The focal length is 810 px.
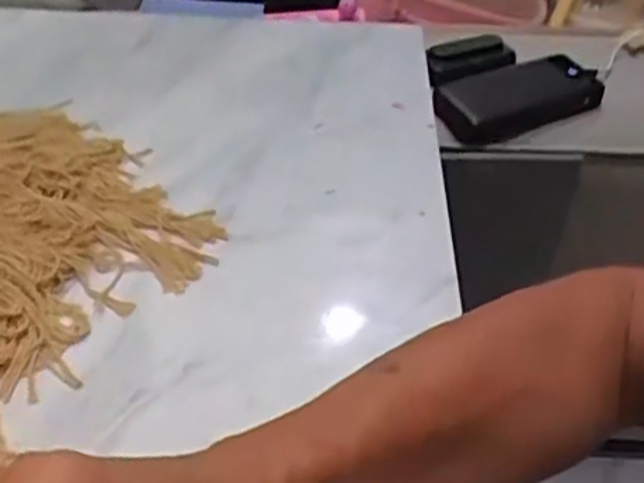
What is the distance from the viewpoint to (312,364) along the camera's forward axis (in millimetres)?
471

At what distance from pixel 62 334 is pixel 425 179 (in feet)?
1.004

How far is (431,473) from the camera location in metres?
0.337

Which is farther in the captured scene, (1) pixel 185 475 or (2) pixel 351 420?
(2) pixel 351 420

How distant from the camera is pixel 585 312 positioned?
37.3cm

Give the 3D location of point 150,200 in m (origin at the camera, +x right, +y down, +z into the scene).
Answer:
(-0.113, -0.027, 0.542)

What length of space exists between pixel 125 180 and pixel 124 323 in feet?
0.434

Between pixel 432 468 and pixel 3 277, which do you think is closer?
pixel 432 468

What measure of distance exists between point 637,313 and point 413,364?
0.108 meters

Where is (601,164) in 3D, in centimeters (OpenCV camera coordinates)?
(25.3, -6.9, 73.4)

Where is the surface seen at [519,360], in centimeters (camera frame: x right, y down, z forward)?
(8.8, 5.3, 36.1)

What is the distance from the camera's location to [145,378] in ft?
1.439

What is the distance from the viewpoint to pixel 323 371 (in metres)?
0.471

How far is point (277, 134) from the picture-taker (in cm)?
63.8

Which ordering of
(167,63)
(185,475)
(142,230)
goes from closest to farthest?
(185,475), (142,230), (167,63)

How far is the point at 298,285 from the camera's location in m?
0.514

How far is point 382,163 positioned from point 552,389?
300 millimetres

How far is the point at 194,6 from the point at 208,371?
84.0cm

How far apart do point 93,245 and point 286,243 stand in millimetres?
123

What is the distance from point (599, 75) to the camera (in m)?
0.803

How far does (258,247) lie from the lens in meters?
0.526

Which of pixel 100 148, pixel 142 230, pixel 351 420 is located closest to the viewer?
pixel 351 420
